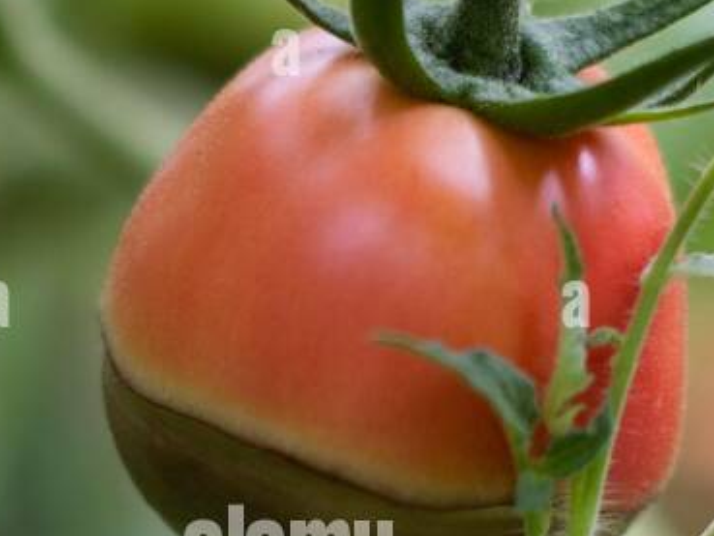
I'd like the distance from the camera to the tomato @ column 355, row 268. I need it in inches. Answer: 12.8 in.
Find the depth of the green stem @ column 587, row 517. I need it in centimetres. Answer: 31.5 cm.
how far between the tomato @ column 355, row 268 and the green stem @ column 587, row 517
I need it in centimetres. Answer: 3.0 cm.
